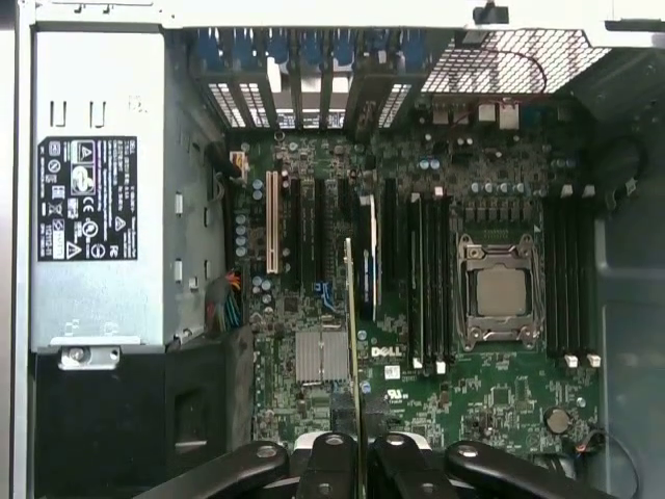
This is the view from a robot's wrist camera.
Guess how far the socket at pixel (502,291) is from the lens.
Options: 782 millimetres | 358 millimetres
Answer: 358 millimetres
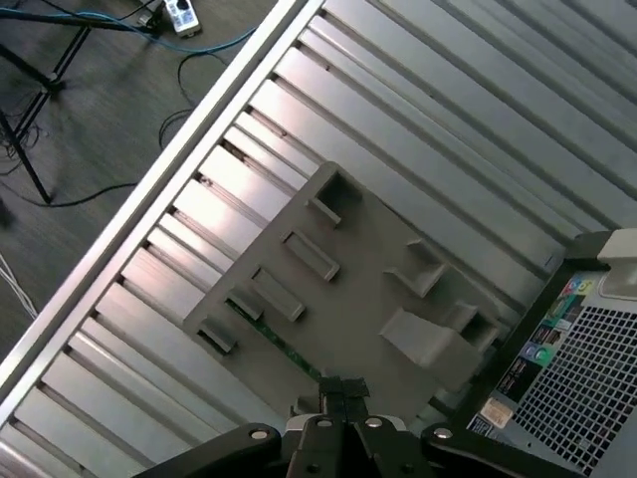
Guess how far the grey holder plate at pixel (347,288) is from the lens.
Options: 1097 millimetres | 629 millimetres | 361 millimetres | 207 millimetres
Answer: 361 millimetres
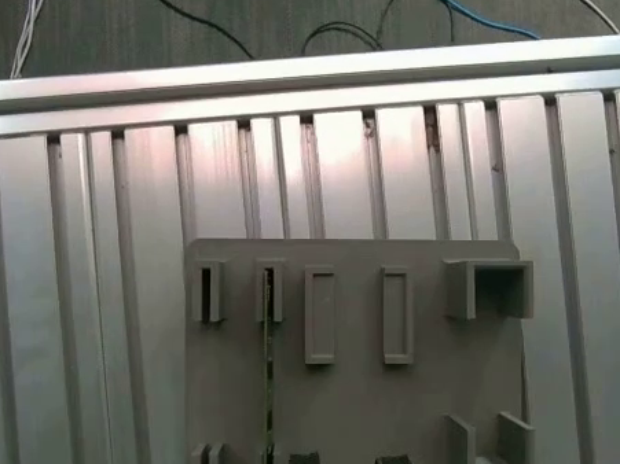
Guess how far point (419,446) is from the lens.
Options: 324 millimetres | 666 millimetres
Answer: 324 millimetres
